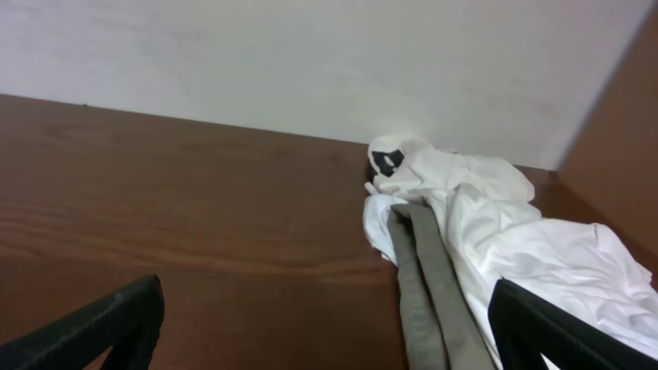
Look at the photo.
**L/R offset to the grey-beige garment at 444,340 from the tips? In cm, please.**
Right: 9 centimetres.

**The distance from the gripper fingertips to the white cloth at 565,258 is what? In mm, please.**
Roughly 324 millimetres.

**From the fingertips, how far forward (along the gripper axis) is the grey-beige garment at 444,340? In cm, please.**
Roughly 10 centimetres.

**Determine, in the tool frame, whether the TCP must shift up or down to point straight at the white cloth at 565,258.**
Down.

